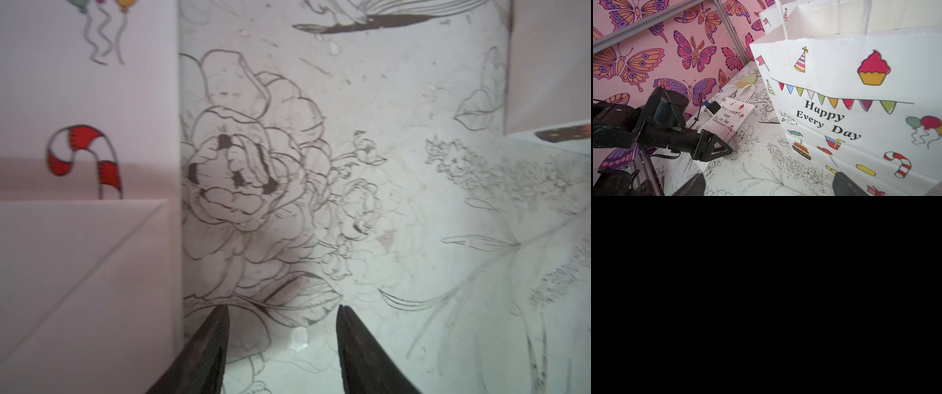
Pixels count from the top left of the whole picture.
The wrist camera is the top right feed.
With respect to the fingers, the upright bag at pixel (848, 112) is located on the right.
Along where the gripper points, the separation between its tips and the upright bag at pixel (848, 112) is 6.7cm.
